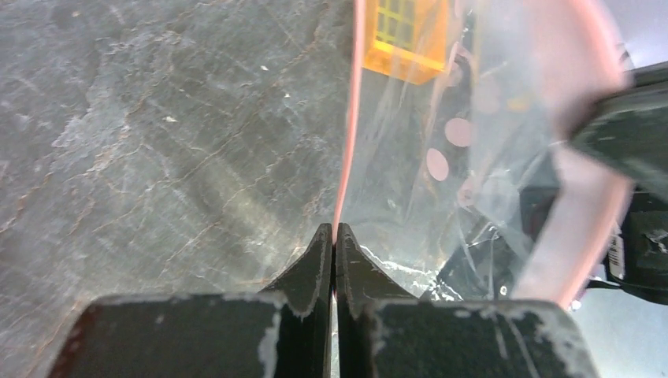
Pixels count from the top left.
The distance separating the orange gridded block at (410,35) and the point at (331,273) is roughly 24 cm.
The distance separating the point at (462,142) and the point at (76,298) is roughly 30 cm.
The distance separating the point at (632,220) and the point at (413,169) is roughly 16 cm.
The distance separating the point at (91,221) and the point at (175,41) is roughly 12 cm.
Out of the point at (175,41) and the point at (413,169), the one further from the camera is the point at (413,169).
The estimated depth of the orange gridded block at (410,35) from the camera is 27 cm.
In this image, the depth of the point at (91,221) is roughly 19 cm.
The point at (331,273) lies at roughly 10 cm from the camera.
